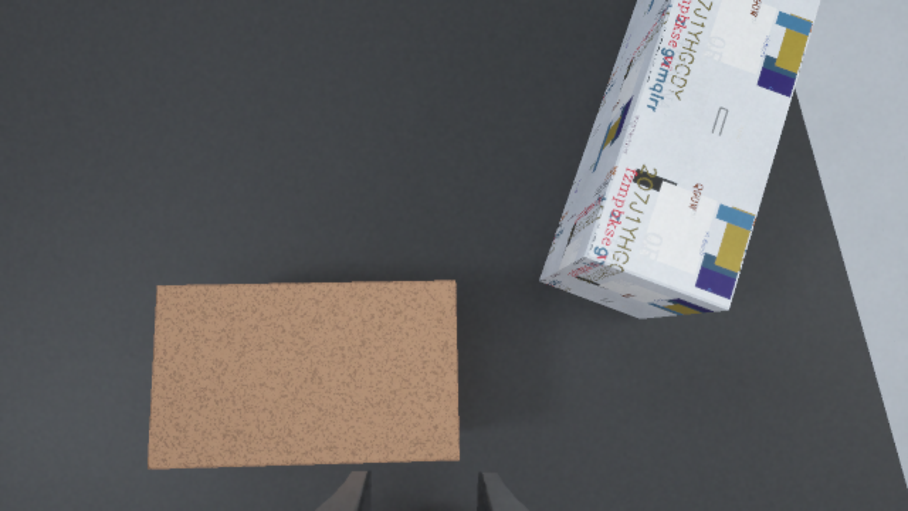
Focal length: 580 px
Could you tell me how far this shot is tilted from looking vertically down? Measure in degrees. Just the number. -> 8
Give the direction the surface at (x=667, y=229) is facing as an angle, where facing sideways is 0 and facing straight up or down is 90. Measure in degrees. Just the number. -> 90
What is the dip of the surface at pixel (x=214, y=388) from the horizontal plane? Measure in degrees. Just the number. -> 0
